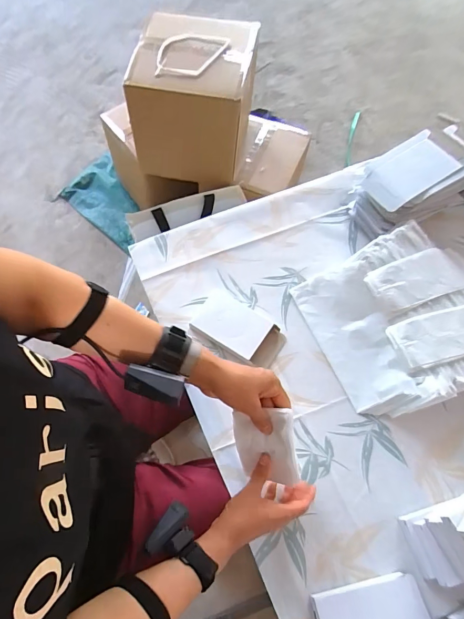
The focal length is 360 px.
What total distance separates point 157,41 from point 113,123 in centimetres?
34.2

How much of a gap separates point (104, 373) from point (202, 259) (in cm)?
29.2

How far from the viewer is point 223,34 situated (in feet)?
3.296

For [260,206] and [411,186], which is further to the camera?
[260,206]

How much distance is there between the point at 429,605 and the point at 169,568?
1.341 ft

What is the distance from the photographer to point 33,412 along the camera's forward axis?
243 millimetres

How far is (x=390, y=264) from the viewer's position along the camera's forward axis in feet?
2.158

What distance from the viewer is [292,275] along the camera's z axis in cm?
72.3

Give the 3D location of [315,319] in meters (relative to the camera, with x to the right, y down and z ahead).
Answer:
(0.149, 0.029, 0.684)

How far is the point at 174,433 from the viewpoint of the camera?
1025mm

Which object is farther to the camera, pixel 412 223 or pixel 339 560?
pixel 412 223

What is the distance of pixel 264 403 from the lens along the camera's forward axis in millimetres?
484

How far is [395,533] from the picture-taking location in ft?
1.734

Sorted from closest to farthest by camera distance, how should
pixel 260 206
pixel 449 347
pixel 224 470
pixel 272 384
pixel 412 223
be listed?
pixel 272 384
pixel 224 470
pixel 449 347
pixel 412 223
pixel 260 206

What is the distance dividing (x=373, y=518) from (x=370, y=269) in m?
0.407

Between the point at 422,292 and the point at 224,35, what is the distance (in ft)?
2.580

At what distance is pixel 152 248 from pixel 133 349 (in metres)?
0.355

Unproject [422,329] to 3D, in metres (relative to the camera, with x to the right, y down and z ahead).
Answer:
(0.304, 0.044, 0.620)

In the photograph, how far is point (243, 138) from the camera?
126.1 centimetres

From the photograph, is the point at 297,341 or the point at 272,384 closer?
the point at 272,384

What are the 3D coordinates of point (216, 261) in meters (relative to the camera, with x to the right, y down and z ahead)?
(-0.035, -0.082, 0.720)

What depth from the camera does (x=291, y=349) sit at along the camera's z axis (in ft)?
2.139

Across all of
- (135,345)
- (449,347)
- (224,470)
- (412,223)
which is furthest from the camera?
(412,223)
